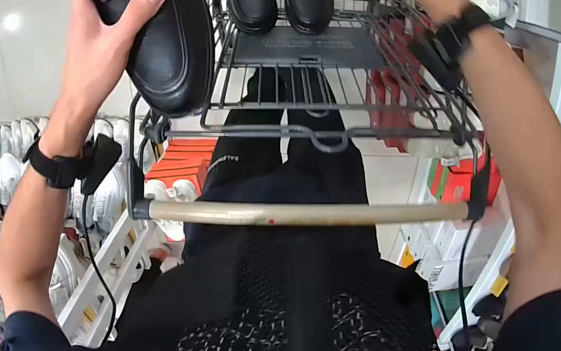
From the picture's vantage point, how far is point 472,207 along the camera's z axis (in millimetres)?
429

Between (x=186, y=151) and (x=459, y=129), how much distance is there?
105.8 centimetres

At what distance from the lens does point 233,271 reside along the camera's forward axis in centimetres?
31.3

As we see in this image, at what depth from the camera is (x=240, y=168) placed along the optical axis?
2.003 ft

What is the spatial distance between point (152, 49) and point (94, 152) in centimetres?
13.1

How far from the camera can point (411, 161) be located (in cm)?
177.6

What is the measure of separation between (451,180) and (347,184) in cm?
91.8

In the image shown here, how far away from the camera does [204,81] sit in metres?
0.289

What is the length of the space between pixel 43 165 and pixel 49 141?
0.027m

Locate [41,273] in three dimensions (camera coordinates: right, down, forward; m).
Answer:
(-0.260, 0.119, 0.281)

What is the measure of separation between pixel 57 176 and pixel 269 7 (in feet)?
1.654

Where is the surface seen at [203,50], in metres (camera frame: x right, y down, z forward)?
(-0.069, -0.114, 0.276)

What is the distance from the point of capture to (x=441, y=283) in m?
1.309

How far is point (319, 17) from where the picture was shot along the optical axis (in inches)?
23.18

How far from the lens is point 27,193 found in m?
0.252

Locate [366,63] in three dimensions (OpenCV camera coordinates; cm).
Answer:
(15.5, -18.9, 52.8)

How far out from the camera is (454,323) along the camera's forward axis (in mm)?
1091
